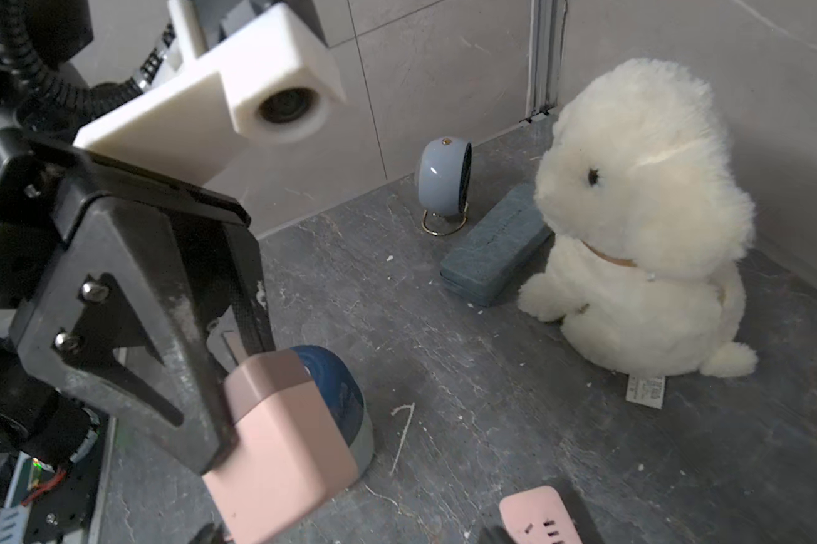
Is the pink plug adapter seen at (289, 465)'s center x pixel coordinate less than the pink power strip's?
Yes
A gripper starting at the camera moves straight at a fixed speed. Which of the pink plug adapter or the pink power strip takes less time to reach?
The pink plug adapter
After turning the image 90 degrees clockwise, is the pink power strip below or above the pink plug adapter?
Below
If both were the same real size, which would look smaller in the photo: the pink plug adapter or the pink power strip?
The pink power strip
